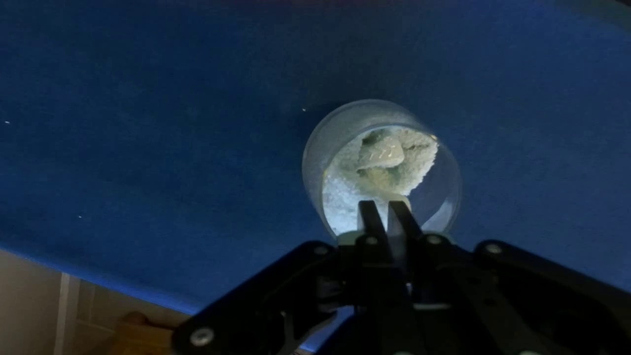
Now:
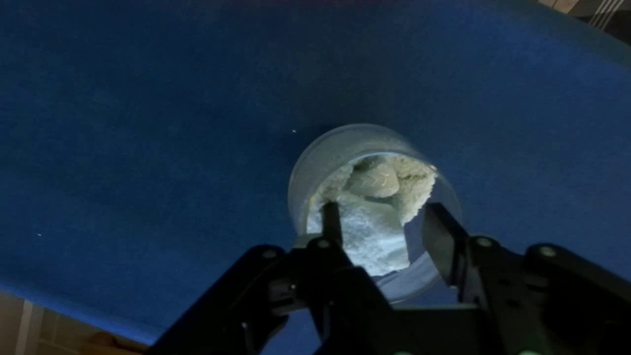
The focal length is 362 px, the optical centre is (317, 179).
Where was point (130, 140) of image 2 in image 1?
[154, 126]
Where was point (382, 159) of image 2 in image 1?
[388, 132]
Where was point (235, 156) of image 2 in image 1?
[250, 136]
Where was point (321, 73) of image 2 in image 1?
[327, 52]
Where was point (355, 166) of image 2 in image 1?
[363, 140]
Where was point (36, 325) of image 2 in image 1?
[73, 307]
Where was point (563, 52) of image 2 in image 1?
[560, 18]
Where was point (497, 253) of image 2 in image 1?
on the gripper
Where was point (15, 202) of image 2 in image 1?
[56, 188]
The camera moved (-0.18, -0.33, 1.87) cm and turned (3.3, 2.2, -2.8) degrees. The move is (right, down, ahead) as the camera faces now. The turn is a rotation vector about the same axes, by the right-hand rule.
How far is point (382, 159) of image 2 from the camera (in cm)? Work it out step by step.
Match in image 1: (388, 132)
Lens distortion: small
Without the rotation = (388, 132) rotated by (-3.3, -2.2, 2.8) degrees = (375, 156)
Disparity in x = 375 − 382 = -7 px, too small to triangulate
Estimated depth ≈ 17.8 cm
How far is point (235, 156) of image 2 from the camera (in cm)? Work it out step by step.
Match in image 1: (250, 136)
Lens distortion: small
Without the rotation = (250, 136) rotated by (-3.3, -2.2, 2.8) degrees = (238, 153)
Disparity in x = 238 − 235 = 3 px, too small to triangulate
Estimated depth ≈ 25.6 cm
